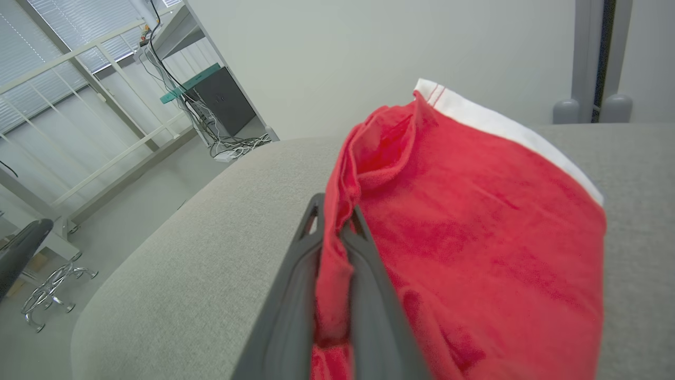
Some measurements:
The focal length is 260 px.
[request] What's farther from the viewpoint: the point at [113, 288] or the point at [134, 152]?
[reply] The point at [134, 152].
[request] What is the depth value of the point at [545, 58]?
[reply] Roughly 42.1 cm.
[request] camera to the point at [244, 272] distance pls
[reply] Roughly 26.4 cm.
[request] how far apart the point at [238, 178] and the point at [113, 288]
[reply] Roughly 25.1 cm.
